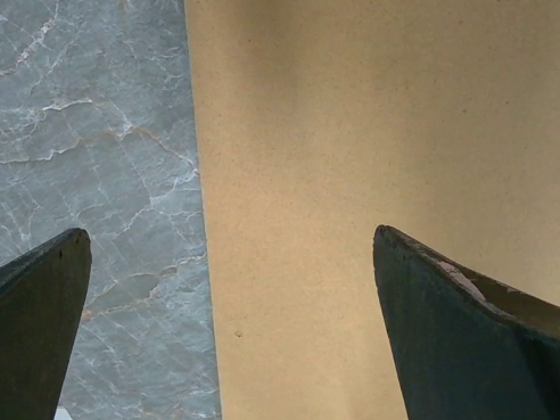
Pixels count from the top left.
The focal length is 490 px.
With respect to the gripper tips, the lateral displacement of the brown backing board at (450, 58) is 82 mm to the right.
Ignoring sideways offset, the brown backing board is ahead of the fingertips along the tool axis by 67 mm.
